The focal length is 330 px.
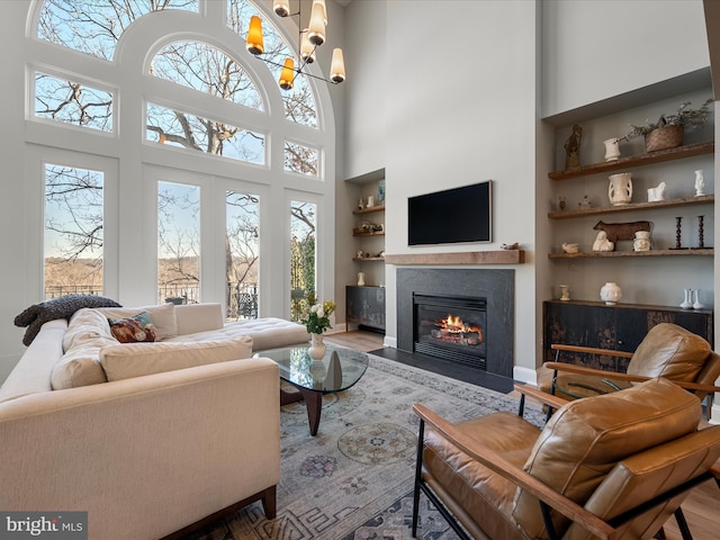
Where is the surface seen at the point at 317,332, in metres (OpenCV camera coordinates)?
(-0.33, 0.49, 2.57)

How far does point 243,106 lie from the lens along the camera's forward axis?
493 centimetres

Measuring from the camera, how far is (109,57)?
12.9ft

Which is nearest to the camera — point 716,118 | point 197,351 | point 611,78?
point 197,351

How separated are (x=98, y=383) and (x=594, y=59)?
14.8ft

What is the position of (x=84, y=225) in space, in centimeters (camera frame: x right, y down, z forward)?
(-314, -51, 377)

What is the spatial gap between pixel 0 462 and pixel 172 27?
5.21m

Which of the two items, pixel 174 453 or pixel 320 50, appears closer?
pixel 174 453

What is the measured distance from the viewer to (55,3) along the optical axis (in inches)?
145

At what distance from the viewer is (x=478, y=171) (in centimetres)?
386

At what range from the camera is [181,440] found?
1.27m

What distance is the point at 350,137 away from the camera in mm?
6066

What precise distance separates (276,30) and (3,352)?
18.3ft

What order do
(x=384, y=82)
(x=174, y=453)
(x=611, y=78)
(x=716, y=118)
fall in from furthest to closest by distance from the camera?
(x=384, y=82)
(x=611, y=78)
(x=716, y=118)
(x=174, y=453)

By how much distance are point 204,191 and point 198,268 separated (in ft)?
3.49

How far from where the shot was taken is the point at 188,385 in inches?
50.8

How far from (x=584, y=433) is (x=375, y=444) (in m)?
1.60

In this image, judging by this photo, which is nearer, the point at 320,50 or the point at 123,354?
the point at 123,354

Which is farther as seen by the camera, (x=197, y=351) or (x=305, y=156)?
(x=305, y=156)

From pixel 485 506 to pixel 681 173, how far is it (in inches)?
144

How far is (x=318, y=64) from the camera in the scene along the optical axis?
5734 mm

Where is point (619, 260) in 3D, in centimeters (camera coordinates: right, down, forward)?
(268, -10, 342)

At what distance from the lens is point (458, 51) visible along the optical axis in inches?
159
